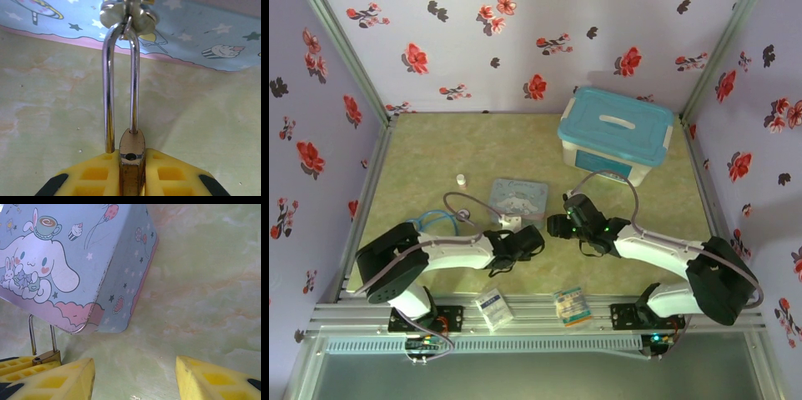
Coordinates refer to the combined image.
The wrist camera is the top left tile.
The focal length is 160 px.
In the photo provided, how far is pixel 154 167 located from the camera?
70mm

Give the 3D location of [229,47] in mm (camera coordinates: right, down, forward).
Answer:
(53, -26, 84)

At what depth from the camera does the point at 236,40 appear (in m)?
0.077

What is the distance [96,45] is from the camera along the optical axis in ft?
0.333

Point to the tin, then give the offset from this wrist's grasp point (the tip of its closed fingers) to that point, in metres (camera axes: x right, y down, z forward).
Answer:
(195, 36), offset (0.031, -0.060, -0.016)

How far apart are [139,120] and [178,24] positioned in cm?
6.0

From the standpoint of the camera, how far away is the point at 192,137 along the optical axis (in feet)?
0.350

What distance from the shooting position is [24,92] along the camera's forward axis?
0.325 ft

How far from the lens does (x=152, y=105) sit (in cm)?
10.6

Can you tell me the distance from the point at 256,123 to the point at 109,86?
0.109 metres

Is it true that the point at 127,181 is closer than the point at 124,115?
Yes

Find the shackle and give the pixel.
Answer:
(107, 81)

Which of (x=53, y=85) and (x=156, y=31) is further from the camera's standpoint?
(x=53, y=85)

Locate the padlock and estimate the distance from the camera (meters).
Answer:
[131,163], 0.070 meters

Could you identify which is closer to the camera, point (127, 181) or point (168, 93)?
point (127, 181)

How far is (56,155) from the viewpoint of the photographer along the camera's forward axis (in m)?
0.098

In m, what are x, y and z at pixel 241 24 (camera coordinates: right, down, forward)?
(0.047, -0.031, 0.067)

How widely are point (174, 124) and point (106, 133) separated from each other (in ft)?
0.160

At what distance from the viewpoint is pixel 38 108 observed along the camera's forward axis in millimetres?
99
